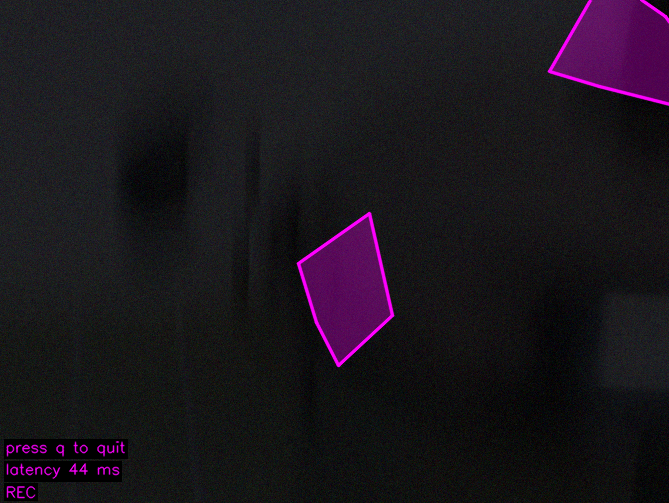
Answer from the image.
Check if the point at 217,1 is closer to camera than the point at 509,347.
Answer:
no
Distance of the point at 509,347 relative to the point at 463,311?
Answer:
Around 1.5 cm.
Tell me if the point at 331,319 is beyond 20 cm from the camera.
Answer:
yes
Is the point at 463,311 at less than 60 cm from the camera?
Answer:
yes
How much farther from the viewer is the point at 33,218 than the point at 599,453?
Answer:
By about 32.1 cm.
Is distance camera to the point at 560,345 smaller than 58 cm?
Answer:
yes
